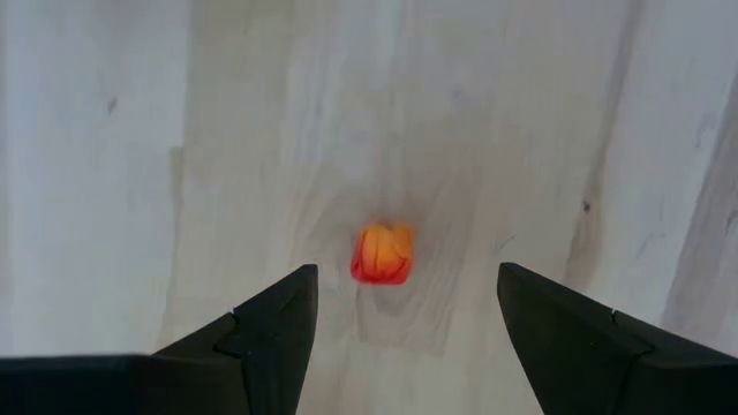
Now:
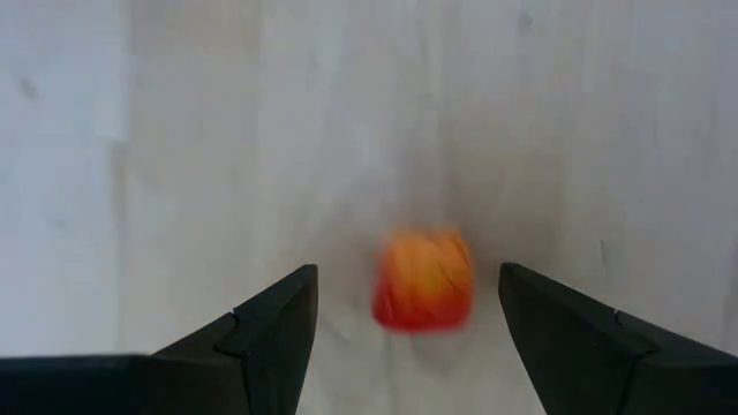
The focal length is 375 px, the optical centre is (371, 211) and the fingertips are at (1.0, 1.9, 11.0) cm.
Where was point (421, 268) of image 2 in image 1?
[382, 245]
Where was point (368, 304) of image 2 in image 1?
[346, 265]
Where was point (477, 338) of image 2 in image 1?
[415, 290]
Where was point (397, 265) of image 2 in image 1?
[366, 242]
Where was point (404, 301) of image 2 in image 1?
[369, 265]
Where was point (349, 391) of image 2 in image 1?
[332, 320]
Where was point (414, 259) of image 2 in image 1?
[378, 240]
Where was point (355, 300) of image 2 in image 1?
[338, 262]
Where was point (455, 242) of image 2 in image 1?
[405, 232]
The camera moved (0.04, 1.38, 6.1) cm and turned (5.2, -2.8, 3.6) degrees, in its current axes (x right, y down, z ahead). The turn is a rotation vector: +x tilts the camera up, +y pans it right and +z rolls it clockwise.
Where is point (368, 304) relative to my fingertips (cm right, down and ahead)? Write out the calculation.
In image 1: (346, 265)
Lens distortion: small
With the camera's turn undone = (346, 265) rotated by (-5.2, 2.8, -3.6) degrees = (369, 301)
Disparity in y = 301 - 304 = -3 px, too small to triangulate
Depth ≈ 11.8 cm
Right of the camera = (x - centre x) · depth / focal length = (368 - 371) · 11.8 / 375 = -0.1 cm
Down from the camera = (y - centre y) · depth / focal length = (304 - 211) · 11.8 / 375 = 2.9 cm
Offset = (right, down, depth) - fingertips = (-0.1, 2.9, 11.8) - (1.0, 1.9, 11.0) = (-1.1, 1.0, 0.8) cm
Between the fingers? maybe
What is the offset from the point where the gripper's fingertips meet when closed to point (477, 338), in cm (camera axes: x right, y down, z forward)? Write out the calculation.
In image 1: (415, 290)
Lens distortion: small
With the camera's turn undone = (415, 290) rotated by (-5.2, 2.8, -3.6) degrees = (441, 323)
Disparity in x = 441 - 477 = -36 px
Pixels from centre = 441 - 371 = 70 px
Depth = (focal length · move right - pixels from centre · move ahead) / disparity = (375 · 0.04 - 70 · 6.1) / (-36) = (15 - 427) / (-36) = -412 / (-36) = 11.4 cm
Right of the camera = (x - centre x) · depth / focal length = (477 - 371) · 11.4 / 375 = 3.2 cm
Down from the camera = (y - centre y) · depth / focal length = (338 - 211) · 11.4 / 375 = 3.9 cm
Offset = (right, down, depth) - fingertips = (3.2, 3.9, 11.4) - (1.0, 1.9, 11.0) = (2.2, 2.0, 0.4) cm
Between the fingers? no
